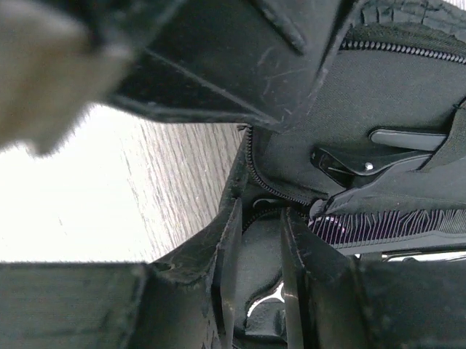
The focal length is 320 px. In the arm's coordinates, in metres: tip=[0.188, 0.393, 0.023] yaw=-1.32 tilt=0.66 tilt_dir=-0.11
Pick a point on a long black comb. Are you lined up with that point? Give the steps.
Long black comb: at (390, 230)
Going straight down, the gripper lands at: (261, 209)
Gap right in the image ≈ 0.072 m
Gap up in the image ≈ -0.018 m
Image right, in the arm's axes = (cos(yaw), sin(yaw)) = (cos(-1.32), sin(-1.32)) = (0.248, -0.969)
Image up, in the arm's axes = (-sin(yaw), cos(yaw)) = (0.969, 0.248)
Move = gap right · image right + gap up · image up = 0.072 · (0.248, -0.969) + (-0.018) · (0.969, 0.248) = (0.000, -0.074) m
Target = tip + move = (0.188, 0.393) + (0.000, -0.074) = (0.188, 0.319) m
Distance to move = √(0.000² + (-0.074)²) = 0.074 m
Lined up (within 0.02 m)? 0.074 ≥ 0.02, so no
